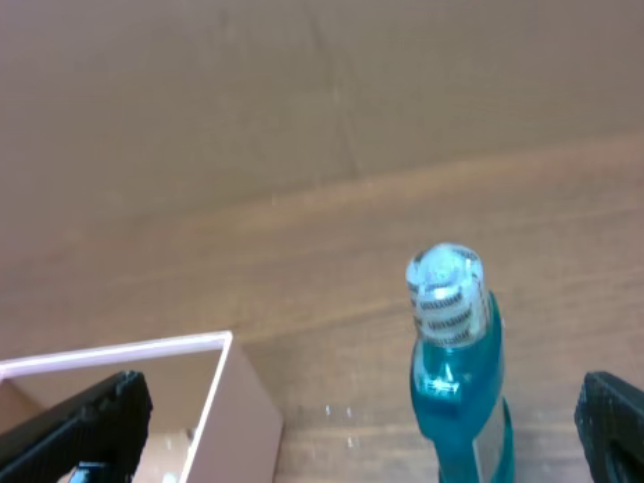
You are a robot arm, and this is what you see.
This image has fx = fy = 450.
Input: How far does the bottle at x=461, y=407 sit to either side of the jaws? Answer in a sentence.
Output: The arm's lateral step to align the jaws with the bottle is 4.2 cm right.
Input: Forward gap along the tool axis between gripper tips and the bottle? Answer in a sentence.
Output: The bottle lies ahead of the gripper tips, along the gripper axis, by 6.6 cm.
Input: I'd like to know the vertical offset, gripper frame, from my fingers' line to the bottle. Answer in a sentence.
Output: The up/down move of the end effector in its own frame that lines it up with the bottle is 7.1 cm down.
